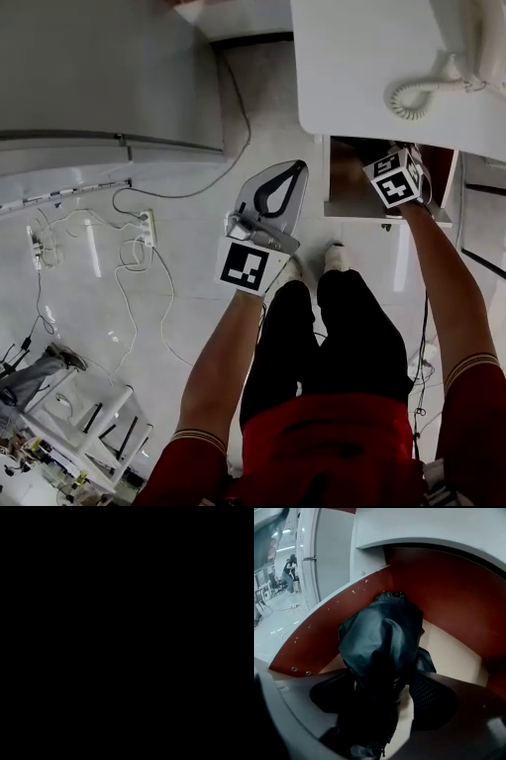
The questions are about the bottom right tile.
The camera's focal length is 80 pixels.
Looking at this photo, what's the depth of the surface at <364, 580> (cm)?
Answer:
12.0 cm
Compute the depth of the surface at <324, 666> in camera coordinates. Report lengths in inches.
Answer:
5.6 in
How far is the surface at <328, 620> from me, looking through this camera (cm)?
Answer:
11.1 cm
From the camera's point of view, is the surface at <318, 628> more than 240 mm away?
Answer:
No
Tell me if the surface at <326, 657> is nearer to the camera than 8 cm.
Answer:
No
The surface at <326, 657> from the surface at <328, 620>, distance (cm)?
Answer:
7.6 cm
